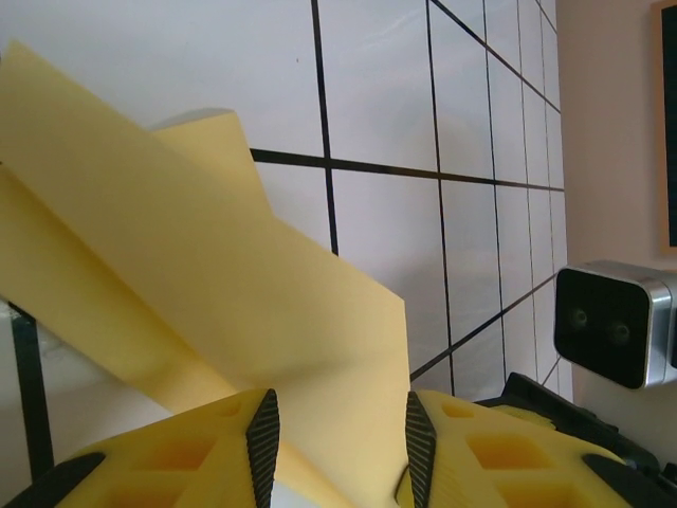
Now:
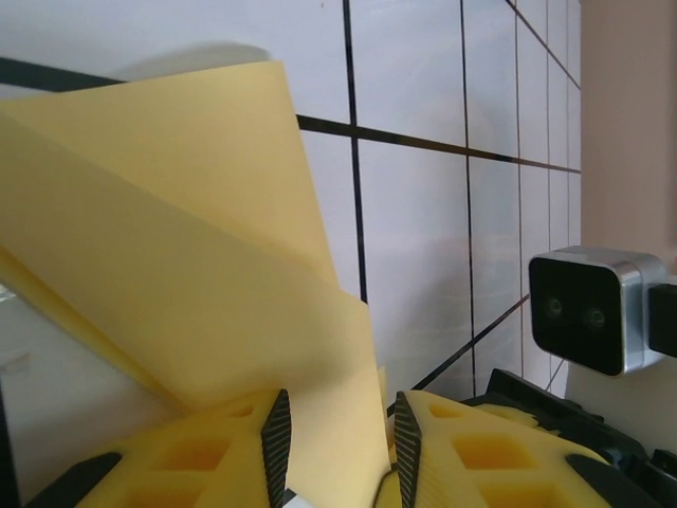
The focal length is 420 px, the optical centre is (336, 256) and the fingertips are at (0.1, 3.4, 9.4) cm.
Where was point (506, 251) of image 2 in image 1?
[485, 265]
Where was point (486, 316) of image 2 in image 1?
[464, 325]
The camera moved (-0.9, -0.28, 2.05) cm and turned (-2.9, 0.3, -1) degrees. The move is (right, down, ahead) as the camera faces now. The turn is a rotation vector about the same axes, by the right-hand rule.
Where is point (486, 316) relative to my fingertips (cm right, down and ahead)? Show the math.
Same point in image 1: (464, 325)
Lens distortion: small
With the camera's turn undone = (464, 325) rotated by (2.9, -0.3, 1) degrees = (460, 305)
Disparity in x = 460 - 486 = -26 px
Pixels from centre = 460 - 336 = 124 px
Depth = (focal length × move right - pixels from centre × move ahead) / disparity = (420 × (-0.9) - 124 × 2.05) / (-26) = (-378 - 254.2) / (-26) = -632.2 / (-26) = 24.3 cm
Right of the camera = (x - centre x) × depth / focal length = (486 - 336) × 24.3 / 420 = 8.7 cm
Down from the camera = (y - centre y) × depth / focal length = (316 - 256) × 24.3 / 420 = 3.5 cm
From the fingertips = (right, down, depth) - fingertips = (8.7, 3.5, 24.3) - (0.1, 3.4, 9.4) = (8.6, 0.1, 14.9) cm
Would closing now pinch that exact spot? no
